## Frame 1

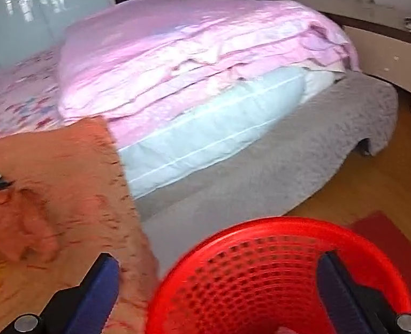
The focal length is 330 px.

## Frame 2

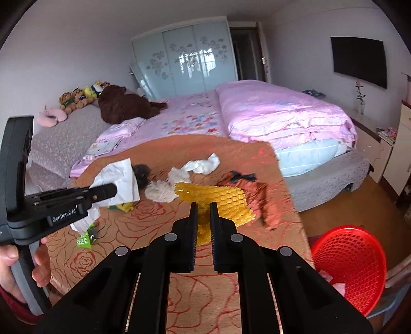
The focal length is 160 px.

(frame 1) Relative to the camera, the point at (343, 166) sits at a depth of 112.2 cm.
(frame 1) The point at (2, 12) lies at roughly 279.7 cm from the camera.
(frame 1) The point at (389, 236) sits 45.2 cm from the camera.
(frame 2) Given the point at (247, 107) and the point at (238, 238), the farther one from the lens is the point at (247, 107).
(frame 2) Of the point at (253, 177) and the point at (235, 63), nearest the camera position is the point at (253, 177).
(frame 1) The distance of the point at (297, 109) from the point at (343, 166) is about 32.6 cm.
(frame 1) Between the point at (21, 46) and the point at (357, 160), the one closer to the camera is the point at (357, 160).
